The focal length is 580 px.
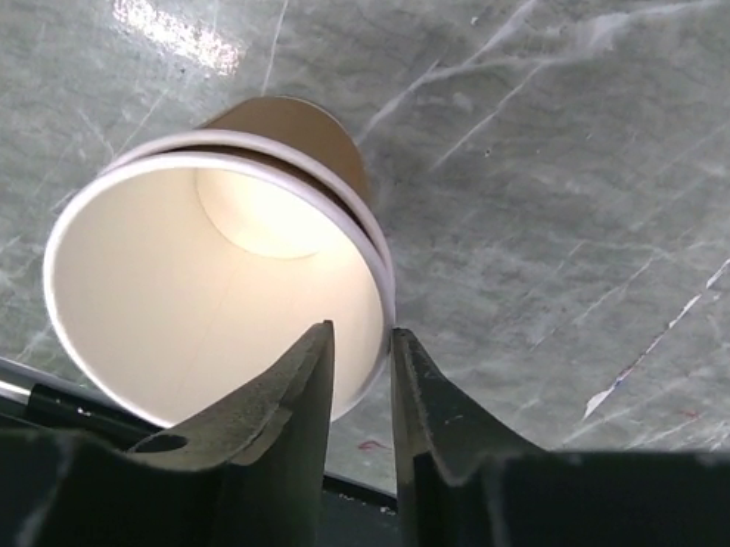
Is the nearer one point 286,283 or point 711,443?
point 286,283

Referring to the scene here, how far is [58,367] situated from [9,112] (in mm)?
133

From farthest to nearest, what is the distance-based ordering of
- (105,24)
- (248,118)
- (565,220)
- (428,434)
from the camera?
(565,220), (105,24), (248,118), (428,434)

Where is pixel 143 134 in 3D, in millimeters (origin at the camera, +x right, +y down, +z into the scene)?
(-89, -56, 233)

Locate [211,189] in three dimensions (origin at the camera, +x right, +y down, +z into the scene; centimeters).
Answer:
(-5.6, -3.1, 21.2)

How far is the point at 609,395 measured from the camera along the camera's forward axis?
11.69 inches

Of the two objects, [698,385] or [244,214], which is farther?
[698,385]

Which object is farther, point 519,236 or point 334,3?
point 519,236

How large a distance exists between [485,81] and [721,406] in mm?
218

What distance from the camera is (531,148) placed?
0.755 feet

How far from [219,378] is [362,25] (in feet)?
0.438

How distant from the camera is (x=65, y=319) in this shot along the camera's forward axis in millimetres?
150

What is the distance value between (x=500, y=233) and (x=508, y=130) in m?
0.046

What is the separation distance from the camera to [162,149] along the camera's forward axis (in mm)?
135

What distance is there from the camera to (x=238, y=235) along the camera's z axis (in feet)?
0.730

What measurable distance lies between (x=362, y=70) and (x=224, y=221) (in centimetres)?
7.7

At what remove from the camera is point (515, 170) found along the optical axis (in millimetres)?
235

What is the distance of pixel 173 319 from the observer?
0.611 feet

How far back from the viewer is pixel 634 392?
295 mm

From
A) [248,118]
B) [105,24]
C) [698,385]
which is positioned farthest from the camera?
[698,385]

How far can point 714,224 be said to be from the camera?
244 millimetres

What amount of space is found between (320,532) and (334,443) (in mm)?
77

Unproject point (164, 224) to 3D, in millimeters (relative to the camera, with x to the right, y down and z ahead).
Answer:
(-65, -16, 189)
